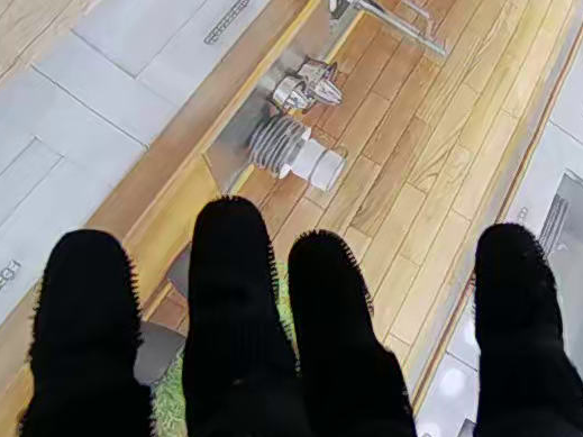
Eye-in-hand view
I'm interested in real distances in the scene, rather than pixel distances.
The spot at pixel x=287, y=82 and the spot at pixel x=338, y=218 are 16 cm apart.
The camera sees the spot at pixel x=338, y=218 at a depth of 62 cm.
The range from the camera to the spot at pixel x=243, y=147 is 62 cm.
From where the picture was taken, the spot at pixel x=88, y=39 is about 61 cm away.
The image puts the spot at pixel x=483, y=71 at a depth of 73 cm.
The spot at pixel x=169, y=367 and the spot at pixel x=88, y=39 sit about 32 cm from each other.
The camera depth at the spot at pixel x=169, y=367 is 55 cm.
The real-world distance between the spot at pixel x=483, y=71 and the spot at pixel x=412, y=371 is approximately 37 cm.
